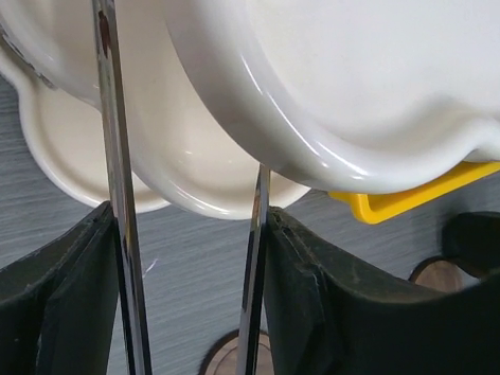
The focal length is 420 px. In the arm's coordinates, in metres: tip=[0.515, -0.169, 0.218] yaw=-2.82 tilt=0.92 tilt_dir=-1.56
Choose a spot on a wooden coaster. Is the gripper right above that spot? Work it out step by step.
Wooden coaster: pixel (218, 368)
Going straight down, the gripper lands at: (150, 197)
Offset right in the image ≈ 0.104 m
Offset up in the image ≈ -0.173 m
Image right, in the arm's axes = (cos(yaw), sin(yaw)) = (cos(-2.82), sin(-2.82)) = (-0.949, -0.316)
Image up, in the arm's axes = (-sin(yaw), cos(yaw)) = (0.316, -0.949)
Move = offset right × image right + offset up × image up = 0.104 × (-0.949, -0.316) + (-0.173) × (0.316, -0.949) = (-0.153, 0.131) m
Target = tip + move = (0.515, -0.169) + (-0.153, 0.131) = (0.362, -0.038) m
Length of the move = √((-0.153)² + 0.131²) = 0.201 m
Lined up (within 0.02 m)? 0.201 ≥ 0.02, so no
